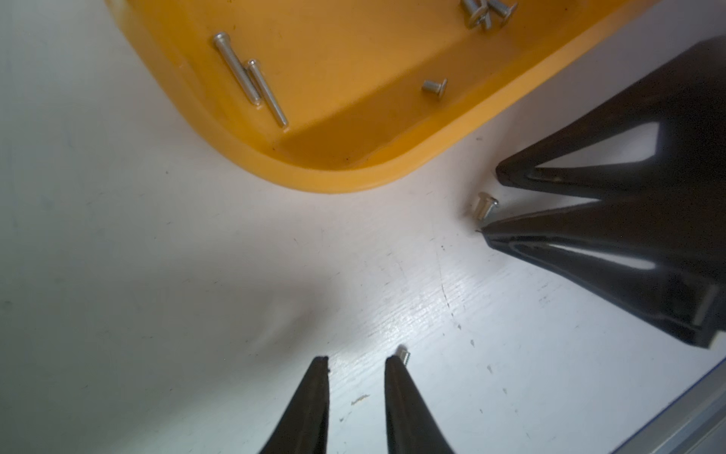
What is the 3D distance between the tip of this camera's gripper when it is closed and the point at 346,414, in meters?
0.063

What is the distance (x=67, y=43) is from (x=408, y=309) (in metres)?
0.210

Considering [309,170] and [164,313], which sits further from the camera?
[164,313]

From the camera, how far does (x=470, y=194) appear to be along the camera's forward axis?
148mm

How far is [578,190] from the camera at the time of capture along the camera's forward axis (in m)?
0.126

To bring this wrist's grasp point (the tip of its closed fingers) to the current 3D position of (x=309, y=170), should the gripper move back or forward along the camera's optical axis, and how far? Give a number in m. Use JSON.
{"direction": "back", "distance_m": 0.024}

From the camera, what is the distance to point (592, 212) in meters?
0.098

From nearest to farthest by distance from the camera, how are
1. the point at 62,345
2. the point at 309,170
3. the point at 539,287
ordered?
the point at 309,170 < the point at 62,345 < the point at 539,287

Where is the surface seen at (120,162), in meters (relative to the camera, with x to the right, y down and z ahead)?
(-0.116, -0.028, 0.123)

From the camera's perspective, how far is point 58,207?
0.393ft

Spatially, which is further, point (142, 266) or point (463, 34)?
point (463, 34)

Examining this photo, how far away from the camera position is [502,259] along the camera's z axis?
152mm

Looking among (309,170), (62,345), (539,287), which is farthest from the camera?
(539,287)

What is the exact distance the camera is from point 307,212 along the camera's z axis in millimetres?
135

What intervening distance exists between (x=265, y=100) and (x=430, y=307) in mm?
137

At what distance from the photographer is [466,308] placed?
148 millimetres

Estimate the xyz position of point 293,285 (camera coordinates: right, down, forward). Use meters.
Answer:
(-0.035, 0.031, 0.134)

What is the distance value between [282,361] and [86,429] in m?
0.094

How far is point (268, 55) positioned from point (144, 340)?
147mm

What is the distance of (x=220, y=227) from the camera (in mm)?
129

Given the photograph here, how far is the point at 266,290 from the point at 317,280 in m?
0.027

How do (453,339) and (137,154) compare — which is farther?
(453,339)

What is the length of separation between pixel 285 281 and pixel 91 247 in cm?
9.2

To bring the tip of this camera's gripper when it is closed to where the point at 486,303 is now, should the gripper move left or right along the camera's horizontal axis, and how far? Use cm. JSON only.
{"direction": "right", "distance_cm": 7.5}

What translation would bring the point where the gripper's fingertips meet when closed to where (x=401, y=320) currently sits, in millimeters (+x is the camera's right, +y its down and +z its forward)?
(23, 0, 47)

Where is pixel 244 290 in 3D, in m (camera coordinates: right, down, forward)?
(-0.059, 0.032, 0.130)

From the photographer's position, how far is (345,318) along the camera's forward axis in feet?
0.451
